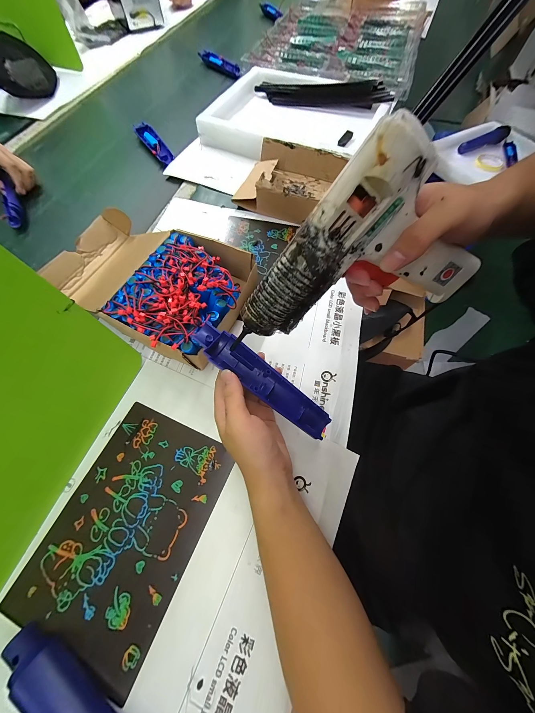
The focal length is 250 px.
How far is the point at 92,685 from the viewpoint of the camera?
0.204 meters

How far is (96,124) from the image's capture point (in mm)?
598

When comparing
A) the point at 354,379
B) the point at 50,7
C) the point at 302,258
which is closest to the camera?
the point at 302,258

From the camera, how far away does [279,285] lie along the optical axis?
0.644ft

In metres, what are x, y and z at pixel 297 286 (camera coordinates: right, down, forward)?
(0.024, -0.056, 0.194)

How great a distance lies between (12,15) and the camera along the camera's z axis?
568 millimetres

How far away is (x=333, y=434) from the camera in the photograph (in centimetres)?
28.4

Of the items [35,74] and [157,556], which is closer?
[157,556]

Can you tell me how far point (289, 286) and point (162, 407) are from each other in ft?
0.716

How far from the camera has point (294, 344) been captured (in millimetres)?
336

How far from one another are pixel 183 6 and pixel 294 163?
97.5 cm

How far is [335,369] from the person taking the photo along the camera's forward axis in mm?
318

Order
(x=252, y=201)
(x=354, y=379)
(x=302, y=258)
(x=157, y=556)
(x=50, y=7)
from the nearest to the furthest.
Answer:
(x=302, y=258), (x=157, y=556), (x=354, y=379), (x=252, y=201), (x=50, y=7)

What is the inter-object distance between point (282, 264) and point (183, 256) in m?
0.195

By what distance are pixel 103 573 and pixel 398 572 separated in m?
0.351

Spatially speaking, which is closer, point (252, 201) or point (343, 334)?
point (343, 334)

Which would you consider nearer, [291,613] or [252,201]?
[291,613]

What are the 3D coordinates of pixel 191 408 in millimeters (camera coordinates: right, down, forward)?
(-94, 65, 304)

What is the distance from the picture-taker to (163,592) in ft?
0.756

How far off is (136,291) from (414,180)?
0.996 ft

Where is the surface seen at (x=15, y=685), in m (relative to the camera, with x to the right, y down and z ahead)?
(-0.200, 0.261, 0.195)

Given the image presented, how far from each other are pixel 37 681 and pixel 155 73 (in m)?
1.184

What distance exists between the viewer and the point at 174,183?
491 millimetres
